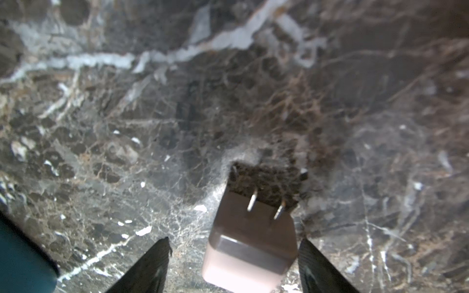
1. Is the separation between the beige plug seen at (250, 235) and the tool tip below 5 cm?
yes
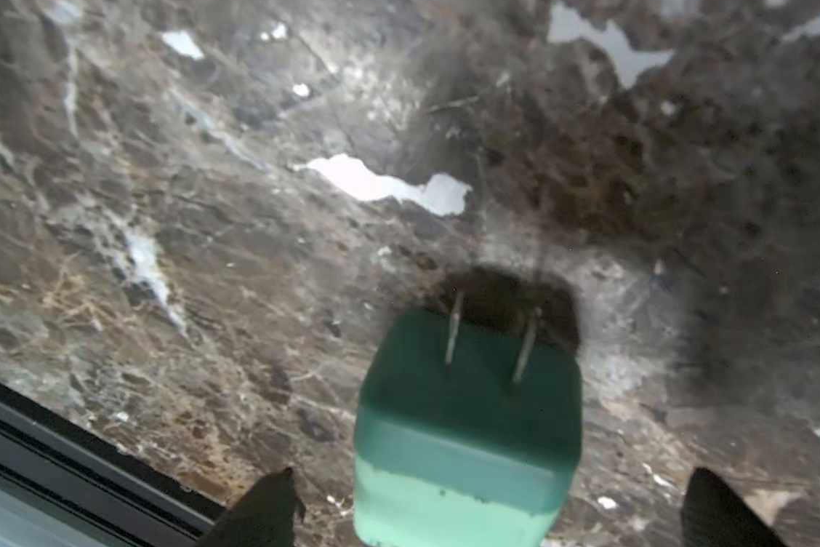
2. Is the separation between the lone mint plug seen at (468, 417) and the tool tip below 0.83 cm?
no
